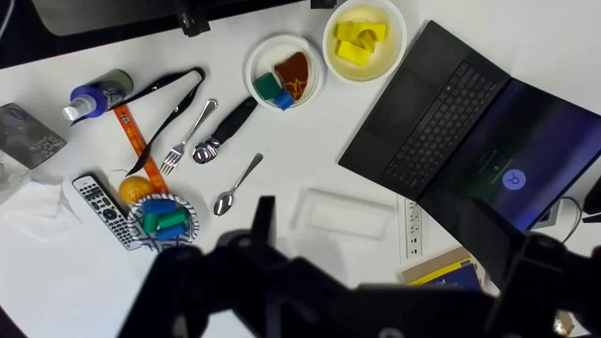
Operator: Measure the keyboard for me, longest side.
Robot: around 29.1 cm
Operator: How much distance separates the camera from the keyboard?
Robot: 73.1 cm, roughly.
Operator: Tell me the distance from the camera to the orange strip.
Robot: Somewhere near 66.1 cm.
